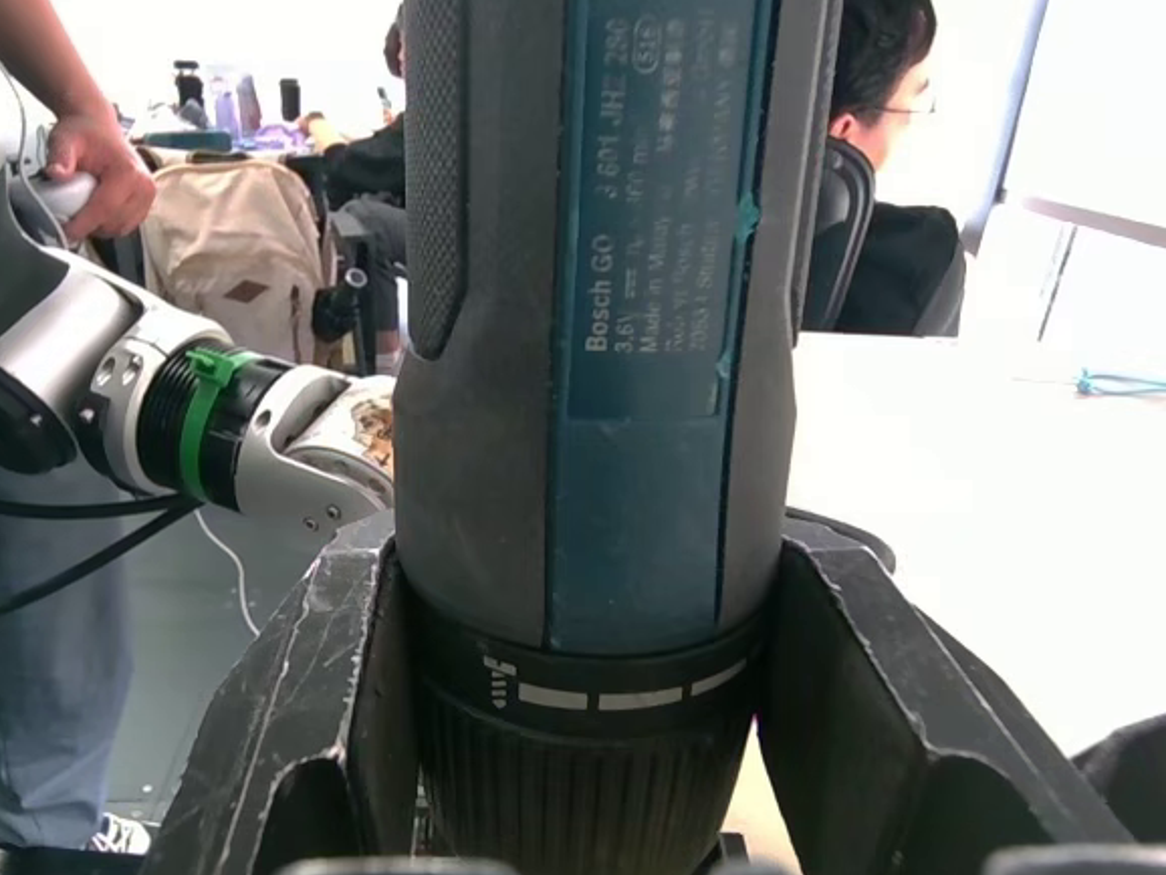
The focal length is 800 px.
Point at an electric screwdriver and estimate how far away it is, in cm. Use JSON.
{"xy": [616, 119], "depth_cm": 5.7}
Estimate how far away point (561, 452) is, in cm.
6.3
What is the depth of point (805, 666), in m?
0.072
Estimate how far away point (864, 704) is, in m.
0.062
